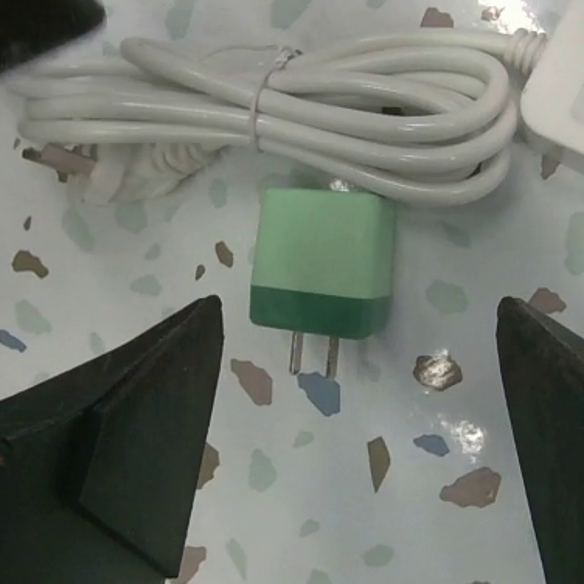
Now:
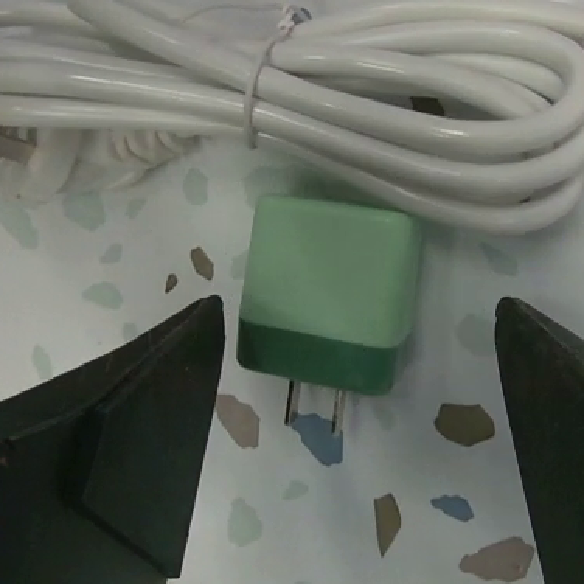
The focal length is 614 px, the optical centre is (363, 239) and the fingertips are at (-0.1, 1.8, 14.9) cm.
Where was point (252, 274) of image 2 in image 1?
[260, 251]
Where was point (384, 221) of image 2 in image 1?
[359, 200]
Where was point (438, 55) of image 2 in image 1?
[396, 74]
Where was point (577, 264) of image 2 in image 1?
[518, 233]
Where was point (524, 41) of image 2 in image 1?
[455, 58]
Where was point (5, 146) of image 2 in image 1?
[73, 162]
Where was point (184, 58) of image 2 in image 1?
[205, 85]
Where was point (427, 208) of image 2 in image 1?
[393, 189]
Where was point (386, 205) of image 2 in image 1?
[361, 189]
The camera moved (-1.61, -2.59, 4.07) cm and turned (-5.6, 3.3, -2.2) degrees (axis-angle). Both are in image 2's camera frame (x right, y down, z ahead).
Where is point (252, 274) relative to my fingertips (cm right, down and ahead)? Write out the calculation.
Match in image 1: (260, 251)
Lens distortion: small
Without the rotation = (260, 251) rotated by (5.6, -3.3, 2.2) degrees = (224, 186)
Shift in y = 186 − 274 = -88 px
Pixels from centre = 186 − 239 = -53 px
Depth = (focal length × move down − pixels from centre × move ahead) / shift = (614 × (-2.59) − (-53) × 4.07) / (-88) = (-1590.26 − (-215.71)) / (-88) = -1374.55 / (-88) = 15.6 cm
Right of the camera = (x − centre x) × depth / focal length = (252 − 363) × 15.6 / 614 = -2.8 cm
Down from the camera = (y − centre y) × depth / focal length = (274 − 239) × 15.6 / 614 = 0.9 cm
From the fingertips = (right, down, depth) − fingertips = (-2.8, 0.9, 15.6) − (-0.1, 1.8, 14.9) = (-2.7, -0.9, 0.7) cm
Between the fingers? maybe
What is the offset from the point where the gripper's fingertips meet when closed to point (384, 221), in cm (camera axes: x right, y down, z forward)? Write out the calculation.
Match in image 1: (359, 200)
Lens distortion: small
Without the rotation = (359, 200) rotated by (5.6, -3.3, 2.2) degrees = (326, 138)
Shift in y = 138 − 221 = -83 px
Pixels from centre = 138 − 239 = -101 px
Depth = (focal length × move down − pixels from centre × move ahead) / shift = (614 × (-2.59) − (-101) × 4.07) / (-83) = (-1590.26 − (-411.07)) / (-83) = -1179.19 / (-83) = 14.2 cm
Right of the camera = (x − centre x) × depth / focal length = (384 − 363) × 14.2 / 614 = 0.5 cm
Down from the camera = (y − centre y) × depth / focal length = (221 − 239) × 14.2 / 614 = -0.4 cm
From the fingertips = (right, down, depth) − fingertips = (0.5, -0.4, 14.2) − (-0.1, 1.8, 14.9) = (0.6, -2.2, -0.7) cm
Between the fingers? no
